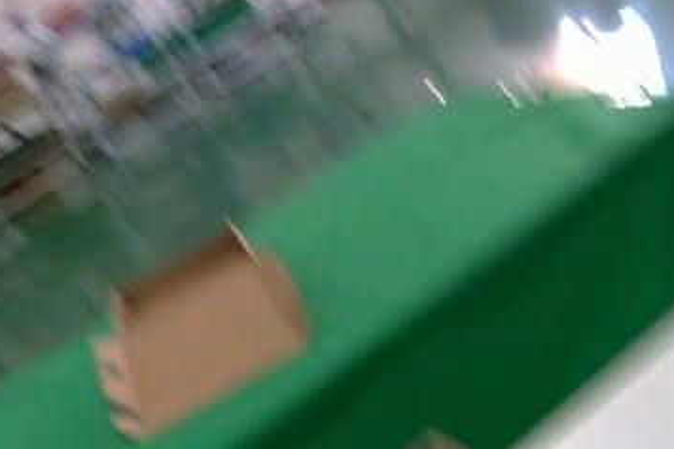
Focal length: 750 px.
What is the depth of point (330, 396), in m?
0.869
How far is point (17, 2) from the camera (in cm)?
692.1
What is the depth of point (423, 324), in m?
0.899
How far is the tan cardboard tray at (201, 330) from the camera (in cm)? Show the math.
Real span: about 29.8 cm
Edges: (100, 381), (288, 274)
Apparent span = sqrt((288 - 100)^2 + (381 - 274)^2) = 216 px
Depth = focal length * real span / apparent span = 750 * 29.8 / 216 = 103.5 cm
